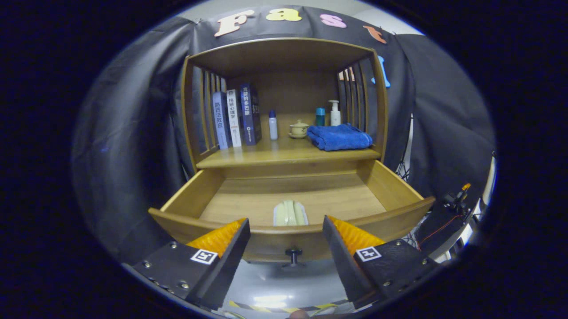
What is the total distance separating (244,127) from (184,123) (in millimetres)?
231

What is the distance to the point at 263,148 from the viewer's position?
0.472 metres

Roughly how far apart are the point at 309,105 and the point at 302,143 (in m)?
0.250

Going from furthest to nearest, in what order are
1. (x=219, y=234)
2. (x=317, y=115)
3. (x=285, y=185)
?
(x=317, y=115) → (x=285, y=185) → (x=219, y=234)

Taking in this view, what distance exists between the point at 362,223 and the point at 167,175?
838 mm

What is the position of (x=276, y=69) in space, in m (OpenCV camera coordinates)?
(-0.045, -0.463, 0.480)

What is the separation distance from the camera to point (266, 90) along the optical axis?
0.570 metres

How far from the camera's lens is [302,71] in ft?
1.716

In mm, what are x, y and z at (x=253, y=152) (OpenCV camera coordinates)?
(-103, -47, 440)

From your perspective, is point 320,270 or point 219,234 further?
point 320,270

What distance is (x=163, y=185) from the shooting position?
538 mm

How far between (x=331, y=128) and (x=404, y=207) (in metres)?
0.391

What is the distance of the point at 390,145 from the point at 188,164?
1262mm

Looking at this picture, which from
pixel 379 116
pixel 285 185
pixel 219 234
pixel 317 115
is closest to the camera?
pixel 219 234

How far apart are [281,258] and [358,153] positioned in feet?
1.168

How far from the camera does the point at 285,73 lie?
535mm

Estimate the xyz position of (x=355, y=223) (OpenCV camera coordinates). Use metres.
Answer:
(0.085, 0.083, 0.154)

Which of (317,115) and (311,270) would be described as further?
(317,115)

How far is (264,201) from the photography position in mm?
380

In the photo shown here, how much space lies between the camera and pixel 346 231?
10.3cm

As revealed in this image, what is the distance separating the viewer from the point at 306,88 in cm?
57.4

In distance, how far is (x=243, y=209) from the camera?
13.64 inches

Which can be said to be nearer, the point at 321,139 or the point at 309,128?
the point at 321,139
